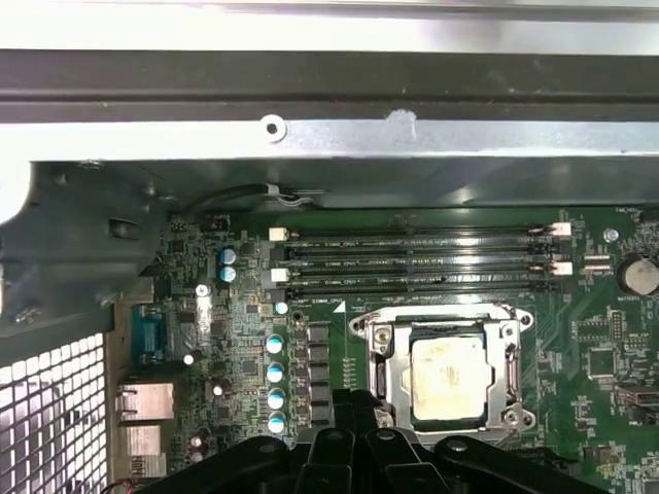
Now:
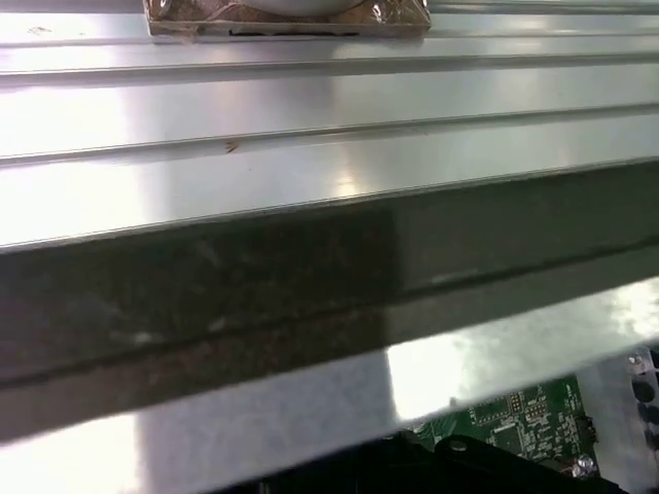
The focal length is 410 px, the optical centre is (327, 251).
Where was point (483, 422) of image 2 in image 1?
[583, 339]
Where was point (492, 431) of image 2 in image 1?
[589, 349]
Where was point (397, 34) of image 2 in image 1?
out of view
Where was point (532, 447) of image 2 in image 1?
[625, 372]
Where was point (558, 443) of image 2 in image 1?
[651, 376]
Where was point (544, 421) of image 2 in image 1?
[641, 354]
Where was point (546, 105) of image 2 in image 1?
out of view
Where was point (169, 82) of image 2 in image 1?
[364, 17]
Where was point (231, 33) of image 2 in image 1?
out of view
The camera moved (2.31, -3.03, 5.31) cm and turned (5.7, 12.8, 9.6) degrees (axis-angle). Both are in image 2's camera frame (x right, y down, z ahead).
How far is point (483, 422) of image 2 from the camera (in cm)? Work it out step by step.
Same point in image 1: (583, 339)
Lens distortion: small
Without the rotation = (583, 339) rotated by (-5.7, -12.8, -9.6) degrees = (486, 337)
Shift in y = 337 - 422 = -85 px
Pixels from centre = 337 - 251 = 86 px
Depth = (focal length · move down - pixels from centre · move ahead) / shift = (410 · (-3.03) - 86 · 5.31) / (-85) = (-1242.3 - 456.66) / (-85) = -1698.96 / (-85) = 20.0 cm
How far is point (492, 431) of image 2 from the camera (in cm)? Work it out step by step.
Same point in image 1: (589, 349)
Lens distortion: small
Without the rotation = (589, 349) rotated by (-5.7, -12.8, -9.6) degrees = (493, 345)
Shift in y = 345 - 431 = -86 px
Pixels from centre = 345 - 251 = 94 px
Depth = (focal length · move down - pixels from centre · move ahead) / shift = (410 · (-3.03) - 94 · 5.31) / (-86) = (-1242.3 - 499.14) / (-86) = -1741.44 / (-86) = 20.2 cm
